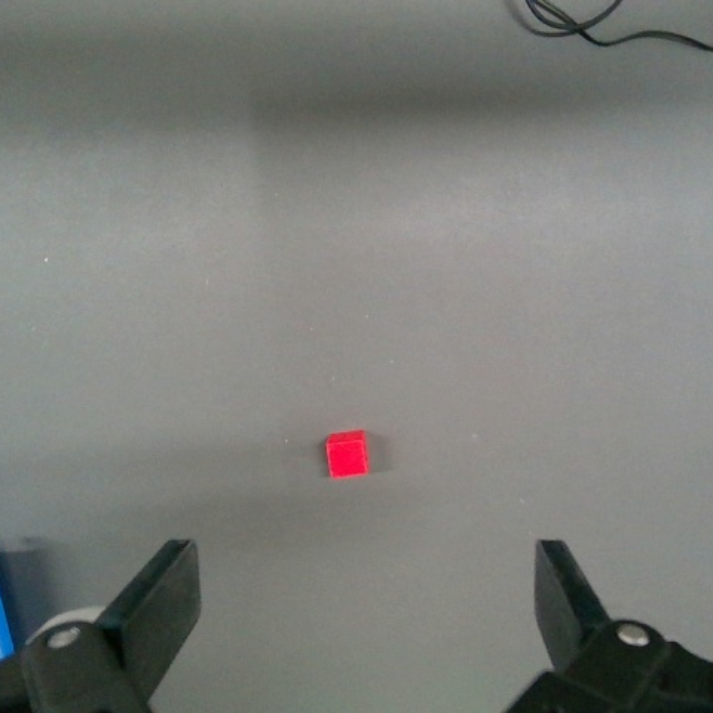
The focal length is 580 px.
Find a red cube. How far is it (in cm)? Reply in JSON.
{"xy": [348, 459], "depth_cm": 56.0}
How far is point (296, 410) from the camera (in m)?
0.59
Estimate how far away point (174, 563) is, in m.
0.14
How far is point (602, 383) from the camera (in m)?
0.59
